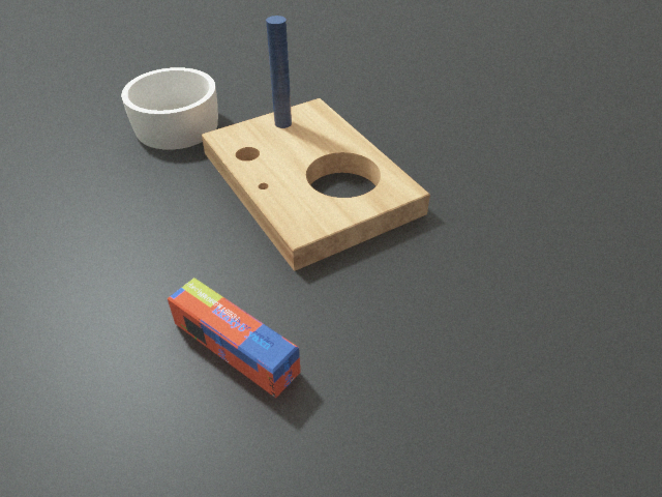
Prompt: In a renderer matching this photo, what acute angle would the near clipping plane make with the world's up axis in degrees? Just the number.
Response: 45

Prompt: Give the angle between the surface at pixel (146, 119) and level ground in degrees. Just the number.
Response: 89

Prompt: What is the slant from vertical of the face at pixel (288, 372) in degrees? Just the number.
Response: 0

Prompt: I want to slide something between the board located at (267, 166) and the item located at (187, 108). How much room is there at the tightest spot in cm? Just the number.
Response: 1

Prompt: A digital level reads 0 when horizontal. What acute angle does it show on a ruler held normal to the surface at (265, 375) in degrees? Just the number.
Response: 1

